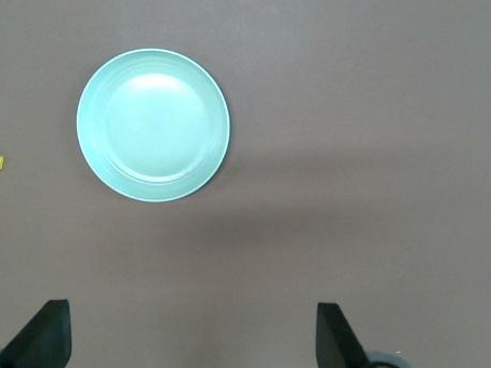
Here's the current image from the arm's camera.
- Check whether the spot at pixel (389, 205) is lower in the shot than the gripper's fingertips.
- No
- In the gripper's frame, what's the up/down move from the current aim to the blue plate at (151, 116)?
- Up 7 centimeters
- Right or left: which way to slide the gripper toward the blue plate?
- Left
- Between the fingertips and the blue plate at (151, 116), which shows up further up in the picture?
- The blue plate at (151, 116)
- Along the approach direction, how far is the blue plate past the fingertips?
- 40 centimeters
